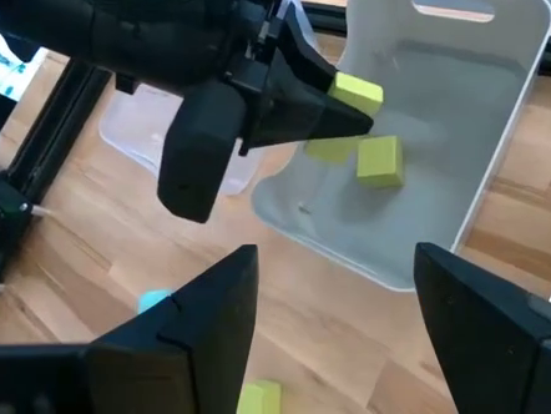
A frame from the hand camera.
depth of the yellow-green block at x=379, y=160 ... 0.307 meters
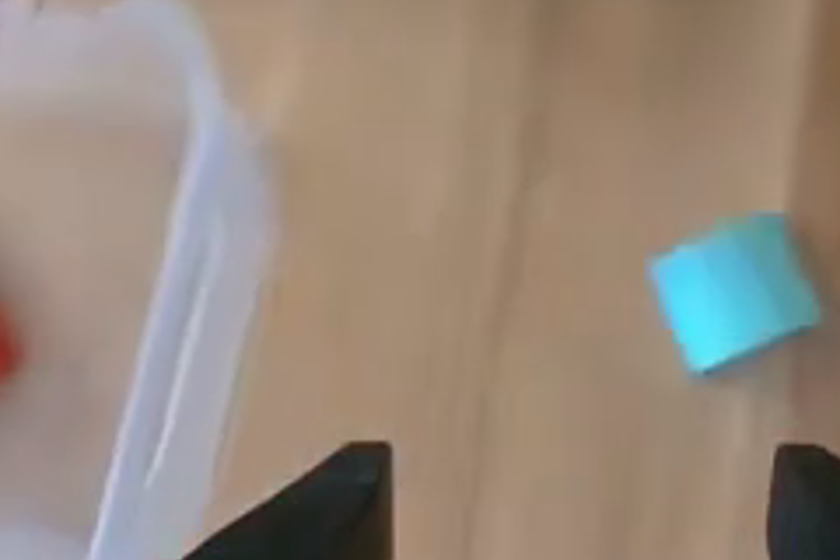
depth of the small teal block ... 0.278 meters
